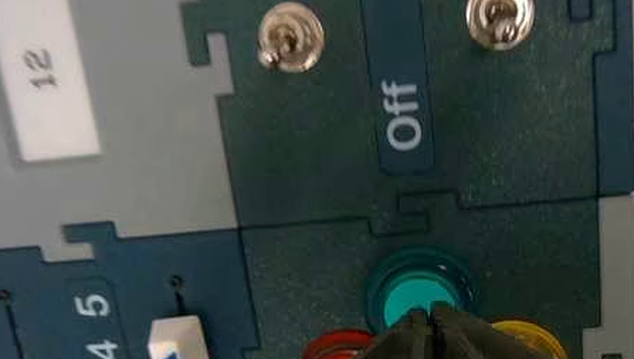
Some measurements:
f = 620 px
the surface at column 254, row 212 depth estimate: 17.7 cm
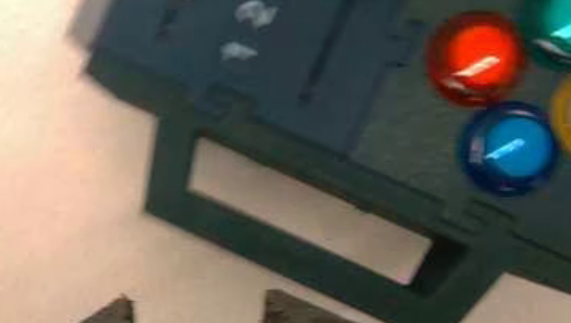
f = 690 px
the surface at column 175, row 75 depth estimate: 24.9 cm
